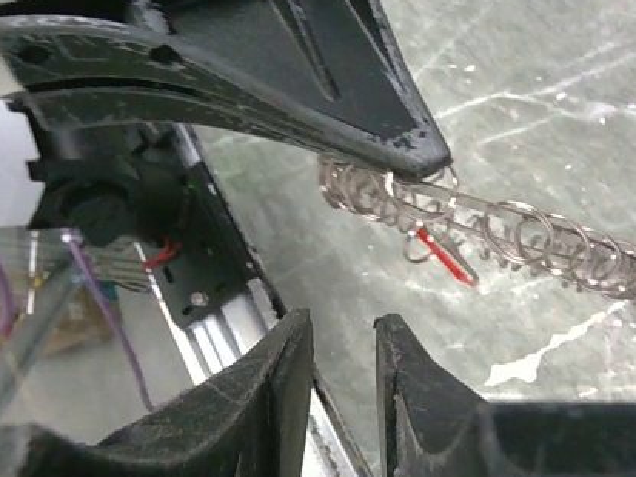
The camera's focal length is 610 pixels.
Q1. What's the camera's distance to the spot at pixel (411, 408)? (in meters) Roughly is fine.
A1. 0.08m

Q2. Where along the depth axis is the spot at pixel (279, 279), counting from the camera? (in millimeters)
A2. 470mm

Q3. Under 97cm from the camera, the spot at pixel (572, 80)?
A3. yes

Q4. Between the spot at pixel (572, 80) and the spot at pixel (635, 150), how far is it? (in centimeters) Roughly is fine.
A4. 6cm

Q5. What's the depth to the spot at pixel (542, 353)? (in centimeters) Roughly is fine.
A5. 38cm

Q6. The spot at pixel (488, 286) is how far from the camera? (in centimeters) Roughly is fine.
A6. 40cm

